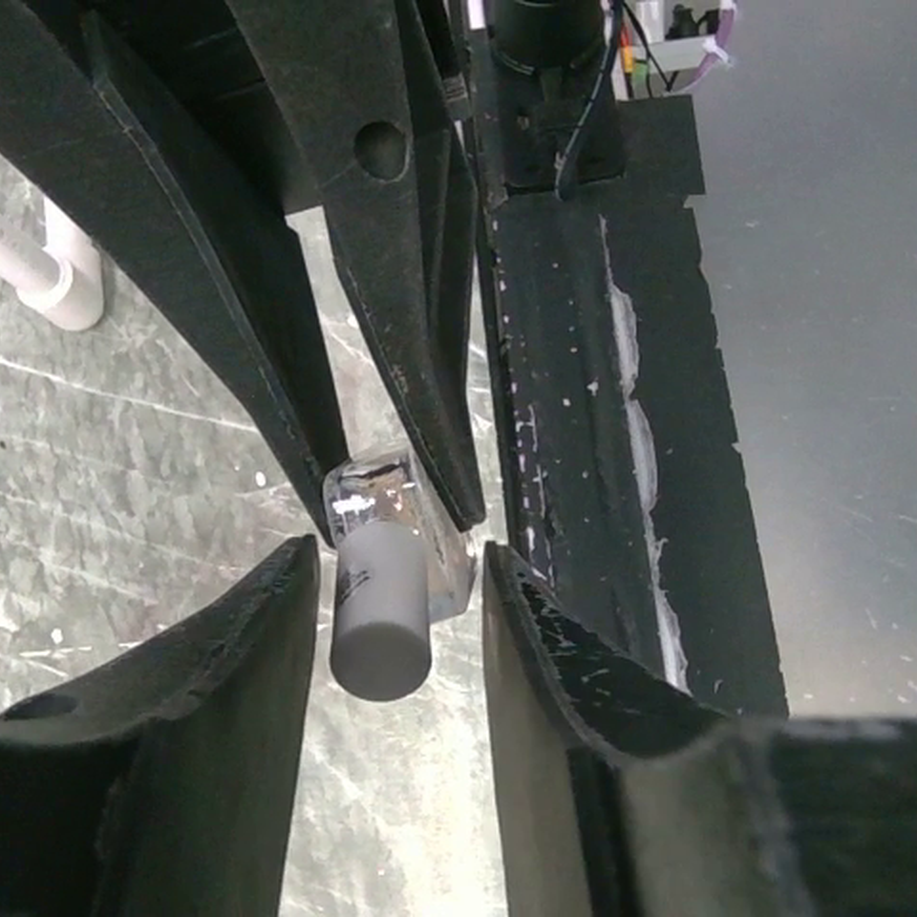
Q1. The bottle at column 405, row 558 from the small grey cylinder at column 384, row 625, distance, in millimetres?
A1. 18 mm

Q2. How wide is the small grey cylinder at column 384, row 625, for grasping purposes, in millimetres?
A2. 14 mm

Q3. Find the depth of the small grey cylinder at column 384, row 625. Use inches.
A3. 4.8 in

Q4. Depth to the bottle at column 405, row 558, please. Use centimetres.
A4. 13.8 cm

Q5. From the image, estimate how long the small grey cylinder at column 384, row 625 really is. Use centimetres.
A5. 3.1 cm

